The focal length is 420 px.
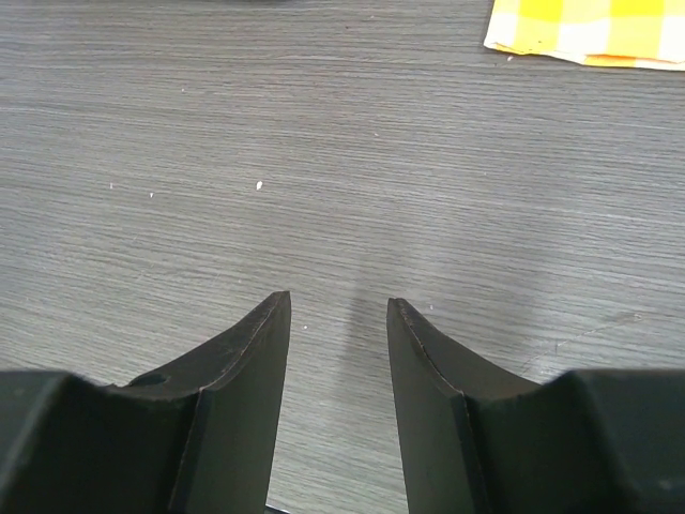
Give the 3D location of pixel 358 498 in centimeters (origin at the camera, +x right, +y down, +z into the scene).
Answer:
(0.8, 13.6, 23.4)

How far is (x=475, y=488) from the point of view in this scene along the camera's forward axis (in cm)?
6.1

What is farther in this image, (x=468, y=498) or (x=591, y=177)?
(x=591, y=177)

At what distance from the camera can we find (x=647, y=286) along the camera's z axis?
21.8cm

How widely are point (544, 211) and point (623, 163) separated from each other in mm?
50

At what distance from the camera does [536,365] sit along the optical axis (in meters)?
0.224

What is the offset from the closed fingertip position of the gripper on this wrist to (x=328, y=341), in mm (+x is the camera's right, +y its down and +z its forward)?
(-7, 32, 100)

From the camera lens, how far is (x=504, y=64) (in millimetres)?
250

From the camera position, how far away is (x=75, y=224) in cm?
29.9

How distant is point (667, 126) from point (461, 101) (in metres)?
0.111

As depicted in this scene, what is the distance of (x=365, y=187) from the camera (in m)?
0.258

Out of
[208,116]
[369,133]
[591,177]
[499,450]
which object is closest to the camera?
[499,450]

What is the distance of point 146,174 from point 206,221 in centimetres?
6.0

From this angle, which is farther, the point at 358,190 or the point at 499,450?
the point at 358,190

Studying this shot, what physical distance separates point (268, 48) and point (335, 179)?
4.24 inches

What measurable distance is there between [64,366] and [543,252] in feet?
1.039

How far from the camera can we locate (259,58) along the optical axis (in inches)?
11.26

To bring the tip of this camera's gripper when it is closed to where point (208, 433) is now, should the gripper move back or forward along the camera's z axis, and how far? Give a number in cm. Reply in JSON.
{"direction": "back", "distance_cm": 8.9}

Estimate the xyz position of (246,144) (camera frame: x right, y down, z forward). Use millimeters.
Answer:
(-65, -75, 279)

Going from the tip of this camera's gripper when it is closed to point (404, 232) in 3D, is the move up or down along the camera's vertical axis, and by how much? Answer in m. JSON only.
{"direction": "up", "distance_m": 0.032}

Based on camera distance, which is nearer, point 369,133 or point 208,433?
point 208,433

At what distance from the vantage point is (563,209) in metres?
0.232

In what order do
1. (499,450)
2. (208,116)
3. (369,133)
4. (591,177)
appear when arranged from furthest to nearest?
(208,116)
(369,133)
(591,177)
(499,450)

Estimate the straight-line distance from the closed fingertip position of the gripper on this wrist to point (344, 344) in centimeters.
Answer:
10.4

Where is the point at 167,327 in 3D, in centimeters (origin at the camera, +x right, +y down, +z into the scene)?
(-11.5, 4.6, 27.3)

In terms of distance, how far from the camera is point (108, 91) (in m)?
0.309

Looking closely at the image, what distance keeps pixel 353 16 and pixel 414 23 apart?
0.135 feet
